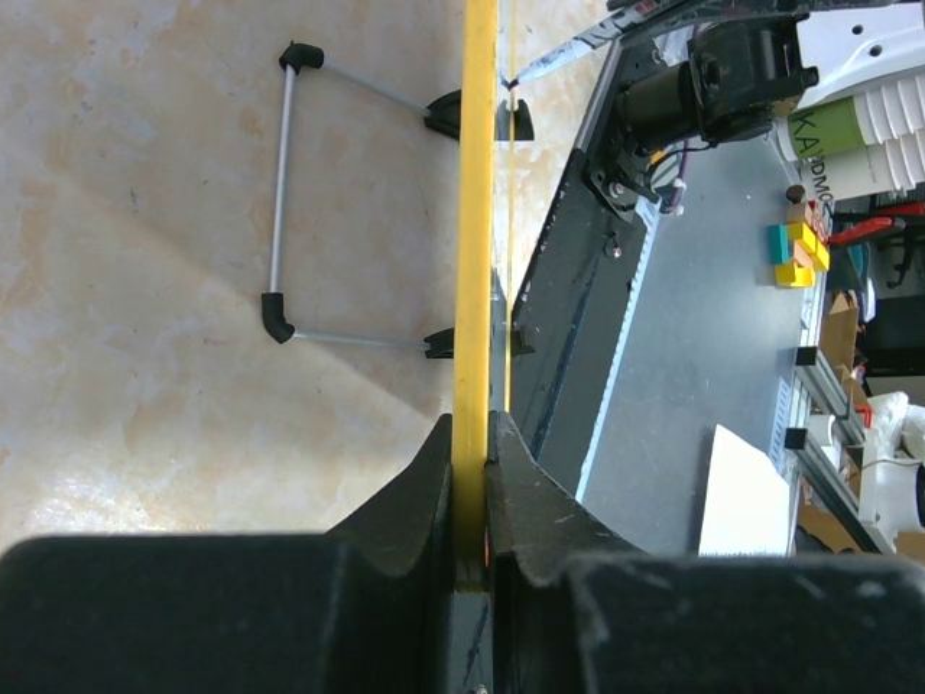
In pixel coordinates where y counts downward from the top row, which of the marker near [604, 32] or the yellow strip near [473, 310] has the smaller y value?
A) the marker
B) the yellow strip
A
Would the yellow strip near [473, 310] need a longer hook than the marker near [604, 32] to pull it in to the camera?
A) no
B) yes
A
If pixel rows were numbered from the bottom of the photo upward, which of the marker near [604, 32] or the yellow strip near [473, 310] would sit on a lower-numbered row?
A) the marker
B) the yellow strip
B
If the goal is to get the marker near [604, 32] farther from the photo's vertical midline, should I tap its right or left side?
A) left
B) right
A
